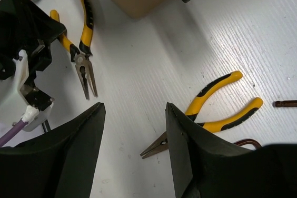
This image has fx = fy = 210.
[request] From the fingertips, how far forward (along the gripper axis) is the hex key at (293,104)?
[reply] about 5.1 cm
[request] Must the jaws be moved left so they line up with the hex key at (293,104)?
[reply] no
